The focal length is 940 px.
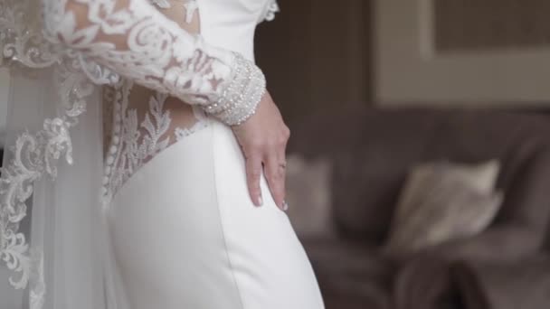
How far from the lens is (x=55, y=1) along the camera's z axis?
35.8 inches

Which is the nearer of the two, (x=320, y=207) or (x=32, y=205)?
(x=32, y=205)

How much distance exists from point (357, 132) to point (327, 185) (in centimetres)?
25

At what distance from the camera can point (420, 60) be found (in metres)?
4.20

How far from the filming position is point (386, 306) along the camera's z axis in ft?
8.75

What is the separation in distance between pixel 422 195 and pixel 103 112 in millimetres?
2105

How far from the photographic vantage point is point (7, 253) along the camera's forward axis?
1073 millimetres

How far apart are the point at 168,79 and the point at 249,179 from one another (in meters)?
0.15

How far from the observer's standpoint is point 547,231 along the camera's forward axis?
2.94m

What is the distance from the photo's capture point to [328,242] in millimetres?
3352

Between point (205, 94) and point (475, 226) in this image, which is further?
point (475, 226)

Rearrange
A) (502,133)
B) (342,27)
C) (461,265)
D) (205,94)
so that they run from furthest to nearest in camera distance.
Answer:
1. (342,27)
2. (502,133)
3. (461,265)
4. (205,94)

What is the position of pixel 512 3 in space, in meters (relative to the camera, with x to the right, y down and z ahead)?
(0.97, -0.62, 3.85)

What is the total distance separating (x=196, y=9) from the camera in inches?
40.3

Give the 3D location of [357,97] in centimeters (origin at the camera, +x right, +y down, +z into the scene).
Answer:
(40, -28, 453)

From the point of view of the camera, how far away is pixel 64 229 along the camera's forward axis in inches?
43.4

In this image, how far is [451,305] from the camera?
2580mm

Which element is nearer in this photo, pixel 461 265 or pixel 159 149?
pixel 159 149

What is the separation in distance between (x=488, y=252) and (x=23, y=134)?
6.38ft

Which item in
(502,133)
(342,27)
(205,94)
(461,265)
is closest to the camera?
(205,94)

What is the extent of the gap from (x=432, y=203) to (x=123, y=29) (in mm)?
2245

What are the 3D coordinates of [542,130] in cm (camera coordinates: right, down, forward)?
(89, -8, 313)

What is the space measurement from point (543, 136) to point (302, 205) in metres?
0.89
